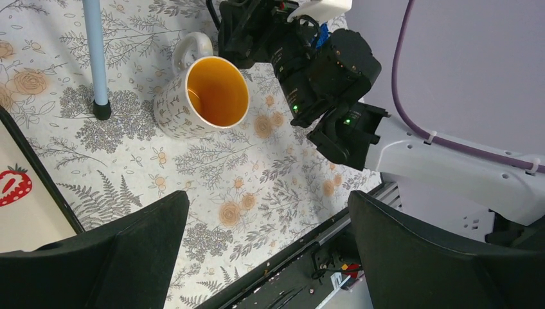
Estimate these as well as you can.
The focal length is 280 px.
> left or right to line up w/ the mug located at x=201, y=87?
left
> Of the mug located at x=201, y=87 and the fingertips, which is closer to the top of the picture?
the mug located at x=201, y=87
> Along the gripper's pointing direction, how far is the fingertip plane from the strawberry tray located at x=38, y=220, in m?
0.058 m
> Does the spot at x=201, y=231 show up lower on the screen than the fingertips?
yes
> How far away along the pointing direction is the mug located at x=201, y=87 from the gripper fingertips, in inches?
9.9 in
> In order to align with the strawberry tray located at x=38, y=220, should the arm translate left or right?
left
